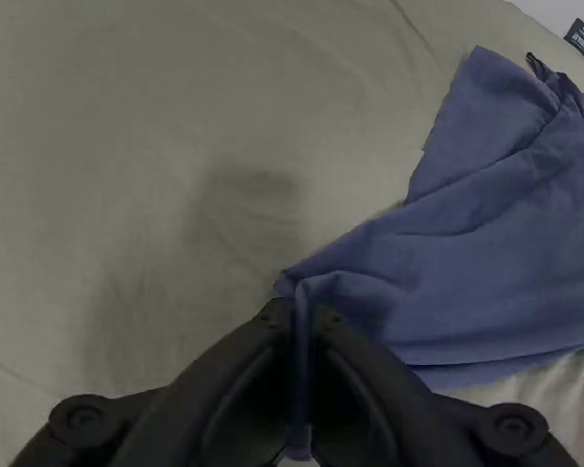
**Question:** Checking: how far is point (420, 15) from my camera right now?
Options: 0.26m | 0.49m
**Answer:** 0.26m

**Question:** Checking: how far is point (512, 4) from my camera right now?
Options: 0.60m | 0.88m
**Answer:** 0.60m

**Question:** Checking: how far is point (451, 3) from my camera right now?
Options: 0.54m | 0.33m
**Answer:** 0.33m

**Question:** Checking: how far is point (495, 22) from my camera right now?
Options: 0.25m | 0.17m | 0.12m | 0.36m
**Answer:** 0.36m

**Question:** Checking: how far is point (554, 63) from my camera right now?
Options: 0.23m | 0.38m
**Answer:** 0.38m

